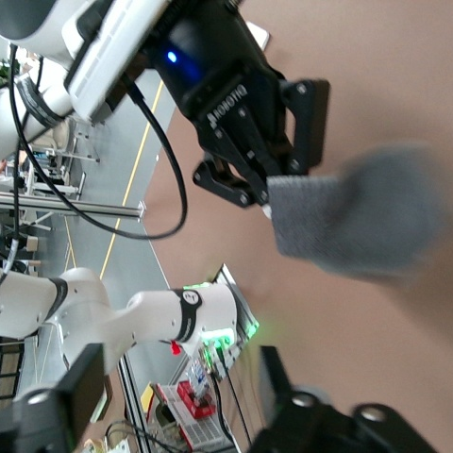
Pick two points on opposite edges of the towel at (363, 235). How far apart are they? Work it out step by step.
Actual span: about 9.3 cm
Edges: (346, 169), (375, 279)
Span in the image = sqrt((375 - 346)^2 + (279 - 169)^2) = 114 px
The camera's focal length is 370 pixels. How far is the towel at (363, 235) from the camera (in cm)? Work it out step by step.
Depth = focal length * actual span / span in the image = 370 * 9.3 / 114 = 30.2 cm
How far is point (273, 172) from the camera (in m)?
0.31
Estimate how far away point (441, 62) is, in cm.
52.2
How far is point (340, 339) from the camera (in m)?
0.63
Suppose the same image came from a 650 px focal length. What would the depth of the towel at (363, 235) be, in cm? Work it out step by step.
Depth = focal length * actual span / span in the image = 650 * 9.3 / 114 = 53.0 cm
